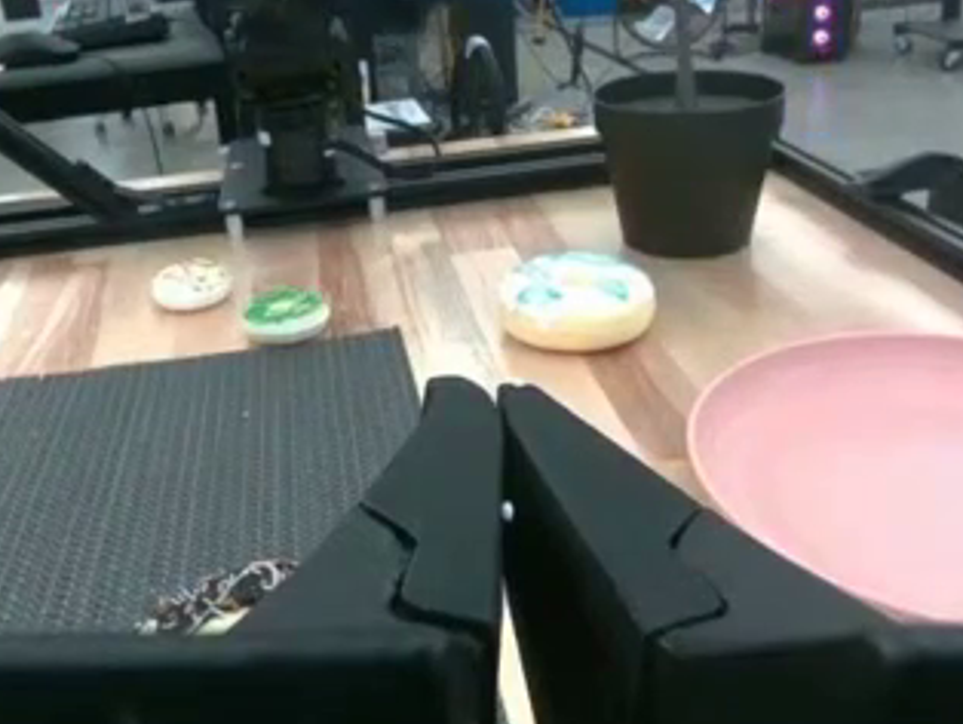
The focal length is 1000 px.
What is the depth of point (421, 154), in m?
0.82
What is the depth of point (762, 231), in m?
0.66
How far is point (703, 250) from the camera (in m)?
0.62
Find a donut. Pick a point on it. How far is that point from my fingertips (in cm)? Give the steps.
Where the fingertips would meet: pixel (498, 419), depth ≈ 10.9 cm
Donut: pixel (575, 299), depth ≈ 51.2 cm
Ahead = object depth − fingertip depth = 51.2 − 10.9 = 40.3 cm
Right of the fingertips ≈ 7.9 cm
Down from the fingertips ≈ 0.7 cm
Straight-line distance = √(ahead² + right² + down²) = √(40.3² + 7.9² + 0.7²) = 41.1 cm
